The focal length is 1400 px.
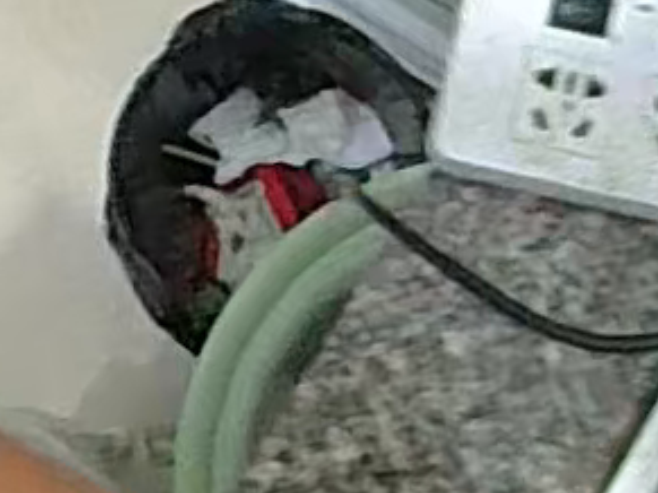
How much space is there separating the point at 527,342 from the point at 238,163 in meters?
0.710

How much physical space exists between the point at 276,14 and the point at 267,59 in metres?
0.044

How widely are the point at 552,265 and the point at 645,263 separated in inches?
1.33

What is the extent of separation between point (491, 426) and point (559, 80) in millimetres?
124

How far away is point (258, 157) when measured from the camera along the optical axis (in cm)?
117.7

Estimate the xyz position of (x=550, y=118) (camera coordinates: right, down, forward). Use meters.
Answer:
(0.074, -0.043, 0.460)

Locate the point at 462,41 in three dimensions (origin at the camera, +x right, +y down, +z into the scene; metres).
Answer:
(0.044, -0.068, 0.461)

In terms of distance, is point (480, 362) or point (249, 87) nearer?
point (480, 362)

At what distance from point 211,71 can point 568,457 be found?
648mm

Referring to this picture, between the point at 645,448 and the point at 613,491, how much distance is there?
18 millimetres

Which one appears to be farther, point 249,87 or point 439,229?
point 249,87

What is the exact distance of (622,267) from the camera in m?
0.493

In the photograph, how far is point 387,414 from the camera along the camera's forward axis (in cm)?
49.3

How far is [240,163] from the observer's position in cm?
118.1

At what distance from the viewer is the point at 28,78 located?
4.507ft

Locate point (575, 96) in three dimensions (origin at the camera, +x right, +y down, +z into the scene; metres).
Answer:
(0.082, -0.050, 0.460)

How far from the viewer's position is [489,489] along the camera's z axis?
0.489 m

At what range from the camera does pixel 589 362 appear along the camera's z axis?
488mm

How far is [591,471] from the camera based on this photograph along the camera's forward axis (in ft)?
1.593

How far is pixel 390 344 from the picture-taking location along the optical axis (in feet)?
1.621
